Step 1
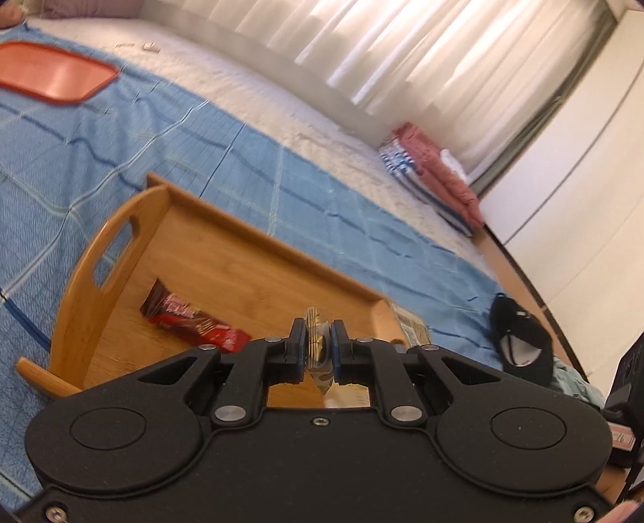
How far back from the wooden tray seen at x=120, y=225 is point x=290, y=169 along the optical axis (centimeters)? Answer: 40
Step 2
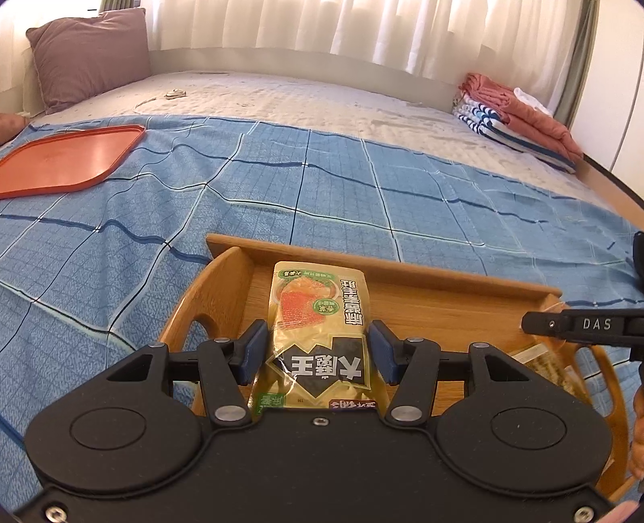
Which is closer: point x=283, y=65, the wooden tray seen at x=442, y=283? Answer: wooden tray seen at x=442, y=283
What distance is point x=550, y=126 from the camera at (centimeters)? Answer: 89
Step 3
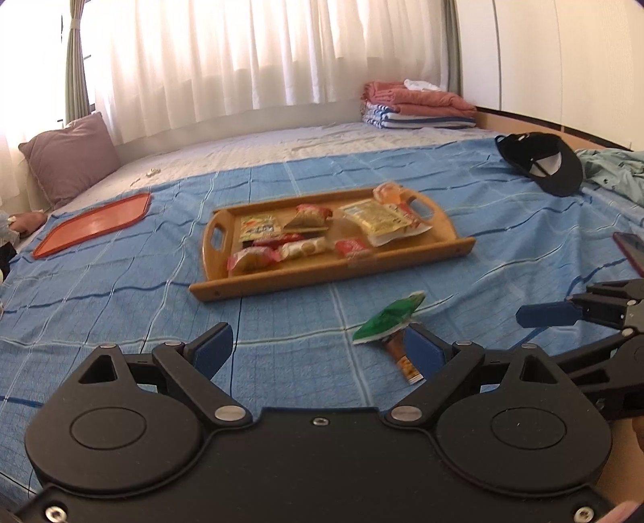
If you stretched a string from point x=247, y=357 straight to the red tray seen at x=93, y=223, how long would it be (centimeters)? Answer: 68
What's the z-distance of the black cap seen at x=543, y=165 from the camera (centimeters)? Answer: 69
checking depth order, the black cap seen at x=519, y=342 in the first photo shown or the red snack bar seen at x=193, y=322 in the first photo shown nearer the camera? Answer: red snack bar
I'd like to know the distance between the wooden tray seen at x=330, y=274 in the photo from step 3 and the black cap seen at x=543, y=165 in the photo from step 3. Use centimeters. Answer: 80
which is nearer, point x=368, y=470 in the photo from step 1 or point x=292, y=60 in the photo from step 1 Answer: point x=368, y=470 in the photo from step 1
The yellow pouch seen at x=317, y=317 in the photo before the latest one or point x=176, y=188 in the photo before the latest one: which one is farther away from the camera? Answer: point x=176, y=188 in the photo before the latest one
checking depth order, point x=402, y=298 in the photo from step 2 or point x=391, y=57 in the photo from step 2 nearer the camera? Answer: point x=402, y=298 in the photo from step 2
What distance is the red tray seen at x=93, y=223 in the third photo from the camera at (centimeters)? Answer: 63
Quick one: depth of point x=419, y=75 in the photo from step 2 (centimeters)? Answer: 114
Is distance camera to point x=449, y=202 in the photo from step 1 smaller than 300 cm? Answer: Yep
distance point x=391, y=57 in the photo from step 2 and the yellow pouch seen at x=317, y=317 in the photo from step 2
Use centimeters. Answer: 136
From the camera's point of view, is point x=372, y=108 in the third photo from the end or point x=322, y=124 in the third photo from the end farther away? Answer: point x=372, y=108 in the third photo from the end
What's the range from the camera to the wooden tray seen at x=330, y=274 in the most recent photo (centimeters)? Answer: 36
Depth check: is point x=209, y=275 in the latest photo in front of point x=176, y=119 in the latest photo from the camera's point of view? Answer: Yep
